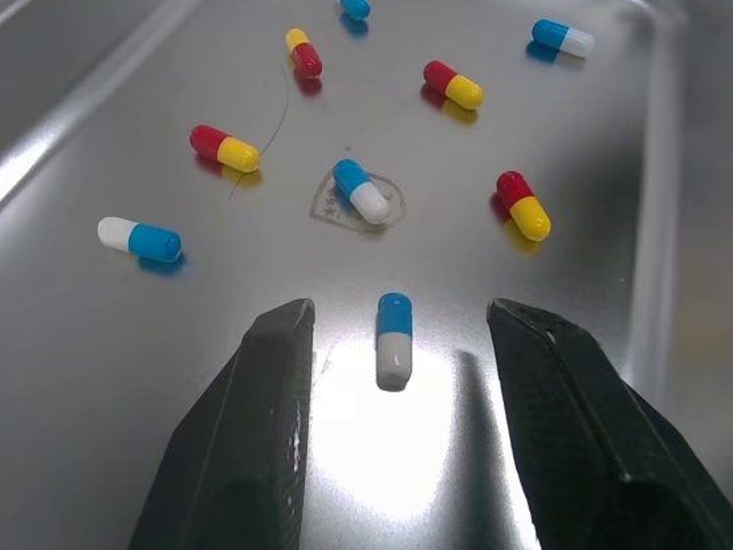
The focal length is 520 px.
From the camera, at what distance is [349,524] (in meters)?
0.096

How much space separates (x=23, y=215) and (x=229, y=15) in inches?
3.74

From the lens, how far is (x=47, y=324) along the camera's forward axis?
0.370 ft

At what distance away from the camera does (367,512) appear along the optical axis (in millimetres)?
97

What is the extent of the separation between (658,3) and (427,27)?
0.084 metres

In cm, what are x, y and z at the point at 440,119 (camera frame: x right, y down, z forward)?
(2.2, -4.5, 15.3)

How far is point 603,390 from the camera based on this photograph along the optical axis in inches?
2.64

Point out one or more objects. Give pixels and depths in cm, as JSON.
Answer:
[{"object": "red-yellow capsule", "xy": [524, 206], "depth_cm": 12.8}, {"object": "blue-white capsule", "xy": [394, 337], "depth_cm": 11.0}]

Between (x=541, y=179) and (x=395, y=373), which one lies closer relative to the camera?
(x=395, y=373)

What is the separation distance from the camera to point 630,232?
0.134m

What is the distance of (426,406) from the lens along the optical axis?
0.356 ft

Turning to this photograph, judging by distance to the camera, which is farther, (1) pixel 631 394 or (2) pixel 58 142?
(2) pixel 58 142

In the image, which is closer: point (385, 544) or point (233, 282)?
point (385, 544)

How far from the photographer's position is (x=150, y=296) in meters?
0.118

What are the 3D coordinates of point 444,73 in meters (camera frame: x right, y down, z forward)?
(0.023, -0.059, 0.153)

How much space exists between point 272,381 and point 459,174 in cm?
9.1

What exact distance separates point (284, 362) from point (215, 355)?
1.67 inches

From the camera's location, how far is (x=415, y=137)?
0.149 meters
